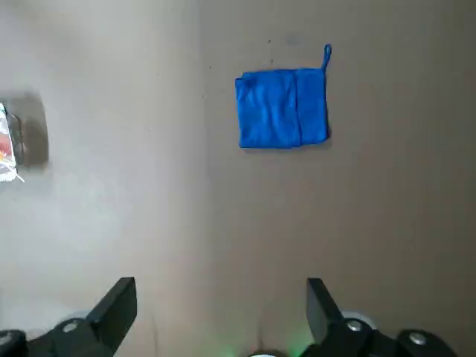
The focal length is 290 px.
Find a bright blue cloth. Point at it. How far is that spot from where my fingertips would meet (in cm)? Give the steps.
Where the fingertips would meet: pixel (223, 280), depth ≈ 15.6 cm
Bright blue cloth: pixel (281, 107), depth ≈ 55.4 cm
Ahead = object depth - fingertip depth = 55.4 - 15.6 = 39.8 cm
Right of the fingertips ≈ 9.0 cm
Down from the fingertips ≈ -19.4 cm
Distance = sqrt(ahead^2 + right^2 + down^2) = sqrt(39.8^2 + 9.0^2 + (-19.4)^2) = 45.2 cm
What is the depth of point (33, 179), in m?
0.600
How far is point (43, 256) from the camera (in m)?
0.628
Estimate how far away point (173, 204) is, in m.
0.601
